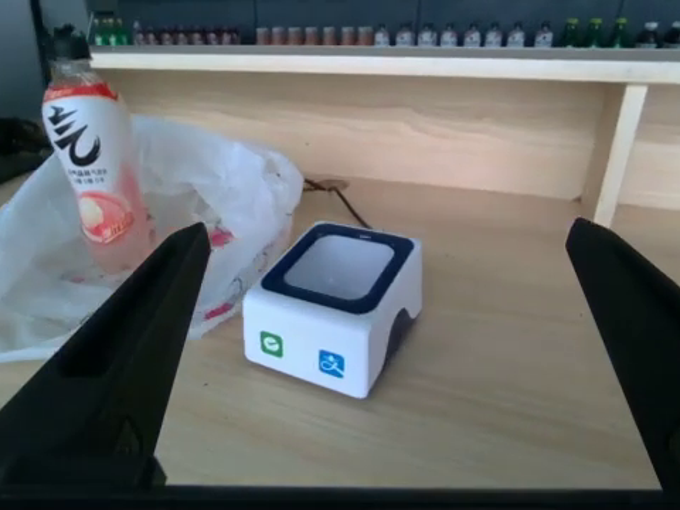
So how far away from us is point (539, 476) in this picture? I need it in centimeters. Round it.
26 cm.
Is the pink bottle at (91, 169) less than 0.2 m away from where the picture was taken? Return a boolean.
False
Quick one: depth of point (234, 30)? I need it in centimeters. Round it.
198 cm.
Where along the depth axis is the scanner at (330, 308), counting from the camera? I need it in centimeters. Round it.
30 cm.
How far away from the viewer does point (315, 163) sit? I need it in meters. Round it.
0.70 m.
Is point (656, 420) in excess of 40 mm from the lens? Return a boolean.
True
